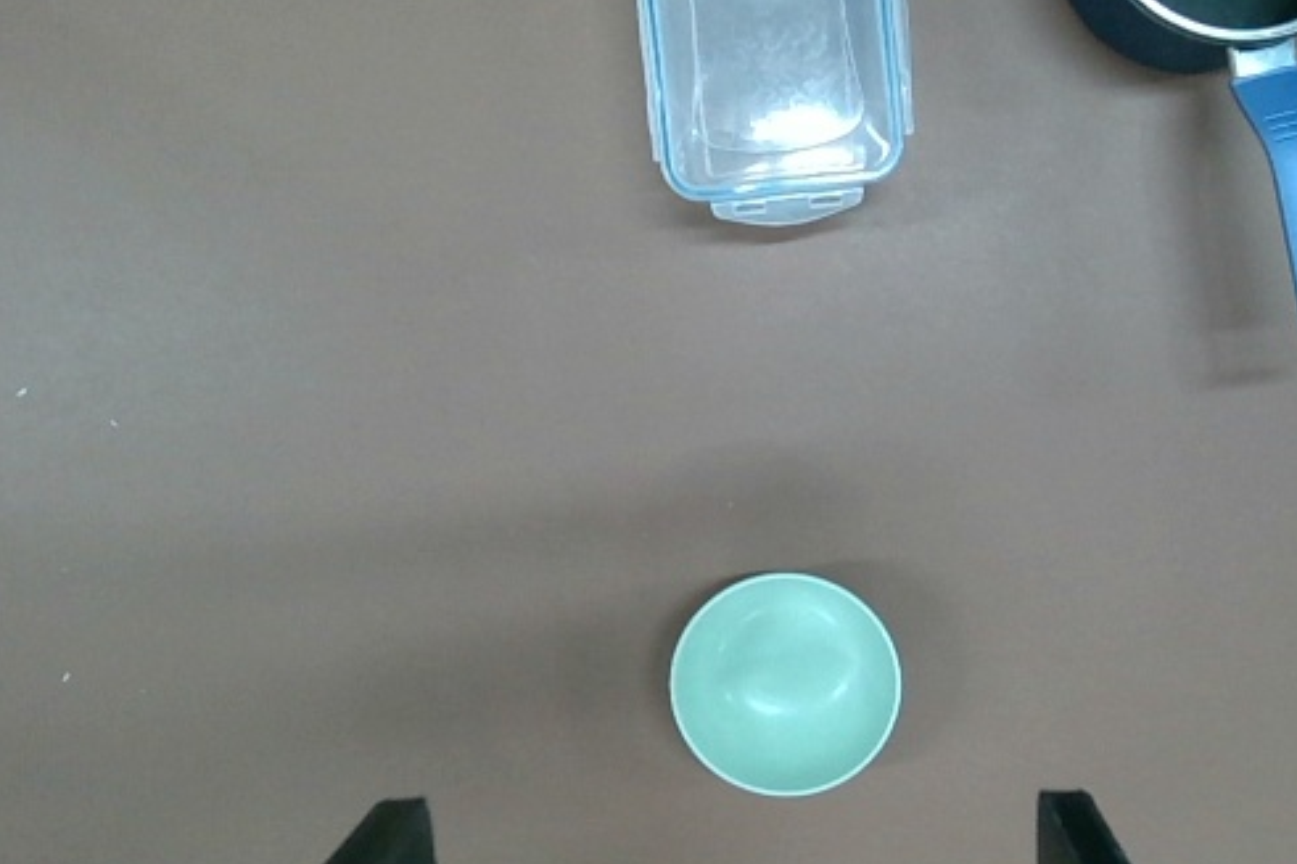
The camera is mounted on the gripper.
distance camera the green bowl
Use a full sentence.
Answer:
Measured from the camera, the green bowl is 63.9 cm away.
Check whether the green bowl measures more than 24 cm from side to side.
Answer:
no
